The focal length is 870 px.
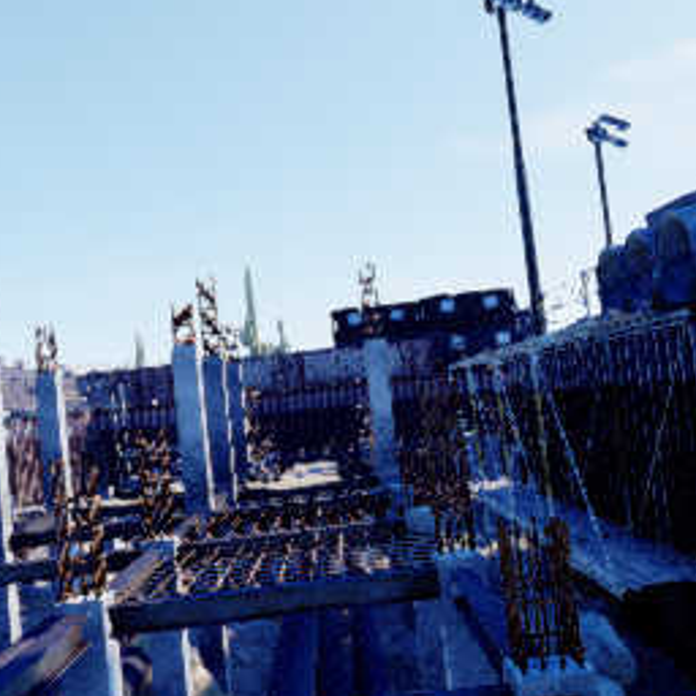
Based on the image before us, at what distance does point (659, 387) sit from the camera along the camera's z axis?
15.1 metres

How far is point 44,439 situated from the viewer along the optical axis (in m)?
26.4

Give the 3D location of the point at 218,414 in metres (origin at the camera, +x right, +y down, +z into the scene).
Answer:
(-3.86, 2.00, 26.49)

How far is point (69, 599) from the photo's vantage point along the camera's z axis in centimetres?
1168

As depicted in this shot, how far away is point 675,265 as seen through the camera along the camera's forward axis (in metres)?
15.7

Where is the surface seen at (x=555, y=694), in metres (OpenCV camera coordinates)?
(1.57, 2.60, 6.51)

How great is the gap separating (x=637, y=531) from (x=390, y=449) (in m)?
10.8

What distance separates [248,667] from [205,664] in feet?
11.4

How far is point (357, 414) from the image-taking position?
168 ft

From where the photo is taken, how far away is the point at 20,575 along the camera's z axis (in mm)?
16592

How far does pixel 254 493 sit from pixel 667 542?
1413 cm

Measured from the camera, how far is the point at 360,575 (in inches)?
467

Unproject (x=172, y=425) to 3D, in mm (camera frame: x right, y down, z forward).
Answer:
(-10106, 4481, 50979)

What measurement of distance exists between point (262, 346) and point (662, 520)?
52.0 metres

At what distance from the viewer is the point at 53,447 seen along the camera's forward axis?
26.4 meters

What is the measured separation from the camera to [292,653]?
15671 millimetres

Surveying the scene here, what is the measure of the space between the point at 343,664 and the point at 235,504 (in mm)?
9302
